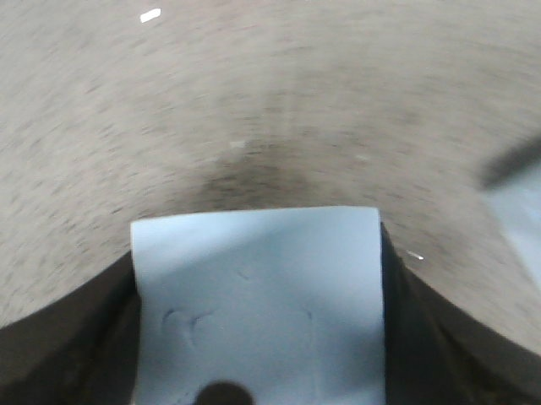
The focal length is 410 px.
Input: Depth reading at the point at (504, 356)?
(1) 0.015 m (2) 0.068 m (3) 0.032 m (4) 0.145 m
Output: 2
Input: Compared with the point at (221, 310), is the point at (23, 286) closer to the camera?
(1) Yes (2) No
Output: 2
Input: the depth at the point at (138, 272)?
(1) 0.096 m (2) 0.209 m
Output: 1
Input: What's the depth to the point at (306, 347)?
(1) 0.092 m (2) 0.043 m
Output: 1
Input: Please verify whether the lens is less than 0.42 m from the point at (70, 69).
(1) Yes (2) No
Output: 1
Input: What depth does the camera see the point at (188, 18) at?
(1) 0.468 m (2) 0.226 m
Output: 2
